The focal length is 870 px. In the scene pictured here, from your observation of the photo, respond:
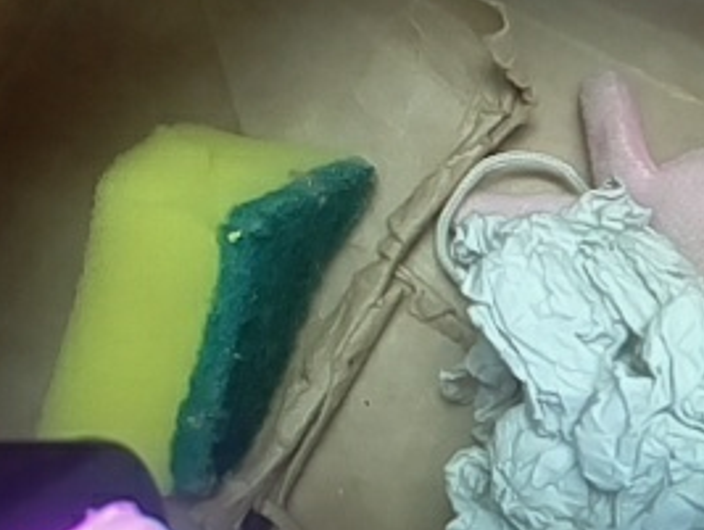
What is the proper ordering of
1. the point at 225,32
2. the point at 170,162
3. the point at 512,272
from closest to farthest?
the point at 512,272, the point at 170,162, the point at 225,32

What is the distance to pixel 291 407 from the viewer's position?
15.5 centimetres

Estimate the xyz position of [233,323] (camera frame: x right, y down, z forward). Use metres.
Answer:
(-0.017, 0.008, 0.129)

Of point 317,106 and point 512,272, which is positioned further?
point 317,106

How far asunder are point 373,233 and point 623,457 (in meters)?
0.071

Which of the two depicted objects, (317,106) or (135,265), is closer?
(135,265)

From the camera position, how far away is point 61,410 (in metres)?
0.138

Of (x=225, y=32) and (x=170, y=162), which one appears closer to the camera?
(x=170, y=162)

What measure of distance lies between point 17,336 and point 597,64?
119 millimetres

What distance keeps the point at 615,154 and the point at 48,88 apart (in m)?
0.106

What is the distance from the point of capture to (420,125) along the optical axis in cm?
16.0

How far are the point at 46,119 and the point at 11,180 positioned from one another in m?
0.013

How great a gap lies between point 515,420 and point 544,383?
0.012 m

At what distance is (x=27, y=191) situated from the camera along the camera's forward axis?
0.555ft

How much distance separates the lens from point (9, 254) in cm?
16.9

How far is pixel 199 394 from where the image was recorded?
132mm

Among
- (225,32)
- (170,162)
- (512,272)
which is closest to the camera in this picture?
(512,272)

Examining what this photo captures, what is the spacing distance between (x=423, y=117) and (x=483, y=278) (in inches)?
2.31

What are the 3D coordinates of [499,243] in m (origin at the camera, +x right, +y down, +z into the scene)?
(0.019, -0.003, 0.111)

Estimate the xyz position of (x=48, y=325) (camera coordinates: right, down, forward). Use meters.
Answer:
(-0.055, 0.011, 0.168)

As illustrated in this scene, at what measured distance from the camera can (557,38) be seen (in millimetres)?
160

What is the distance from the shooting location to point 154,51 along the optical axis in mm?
167

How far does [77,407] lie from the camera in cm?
13.7
